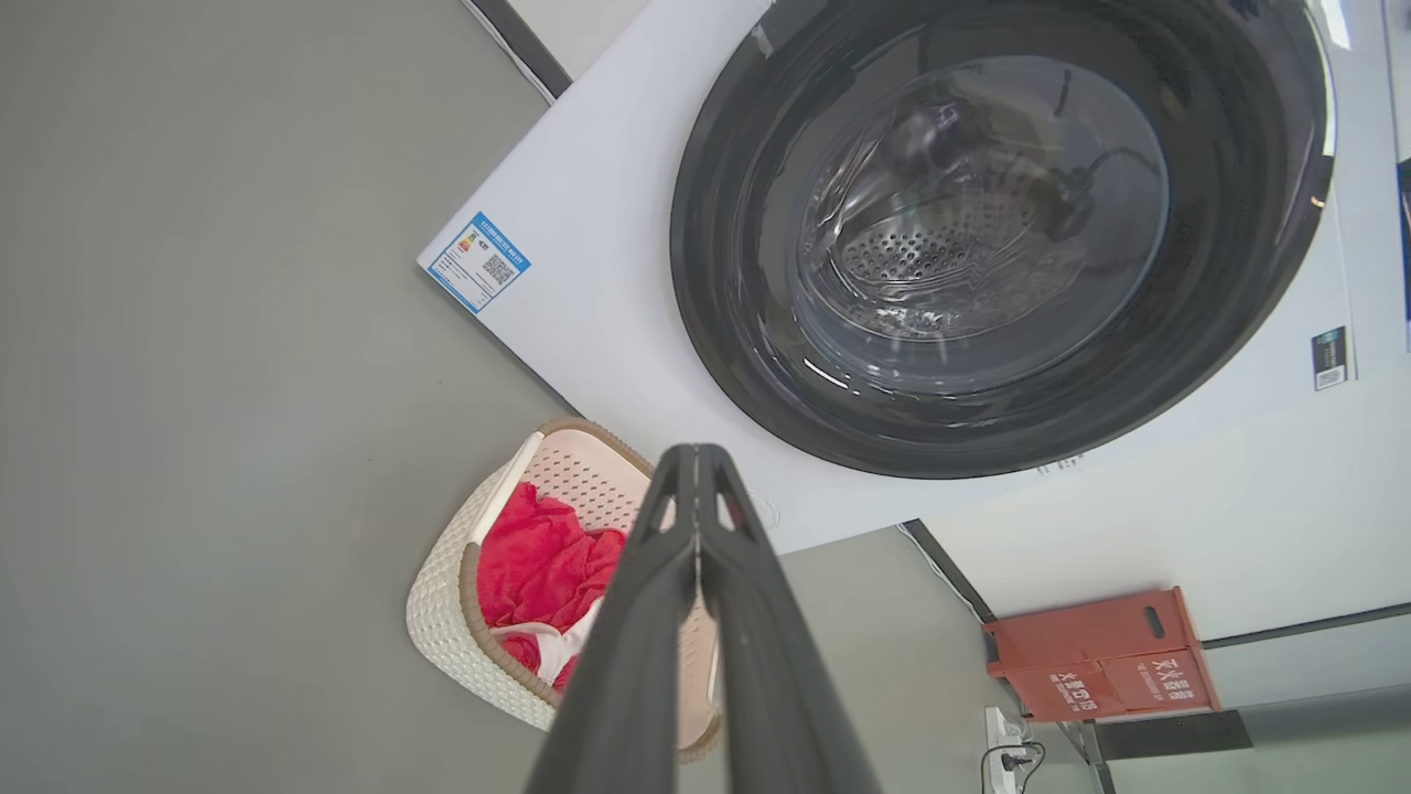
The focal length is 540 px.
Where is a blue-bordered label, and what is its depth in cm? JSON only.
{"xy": [482, 263], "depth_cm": 62.5}
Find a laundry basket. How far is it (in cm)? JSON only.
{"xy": [575, 461], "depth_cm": 58.6}
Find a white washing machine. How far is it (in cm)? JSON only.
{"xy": [933, 249], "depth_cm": 54.0}
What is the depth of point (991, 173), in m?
0.475
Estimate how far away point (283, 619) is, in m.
0.414
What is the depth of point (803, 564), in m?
1.103
